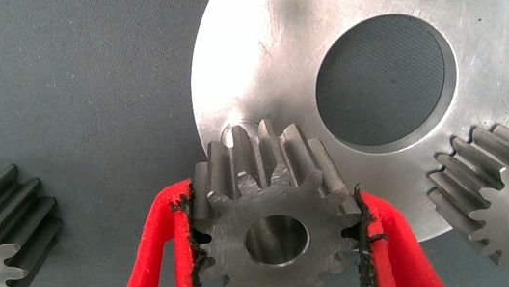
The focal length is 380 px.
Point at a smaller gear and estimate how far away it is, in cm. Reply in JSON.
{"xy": [483, 193], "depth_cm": 12.2}
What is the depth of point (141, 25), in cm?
13.3
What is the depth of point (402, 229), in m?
0.08
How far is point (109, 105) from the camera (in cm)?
14.1
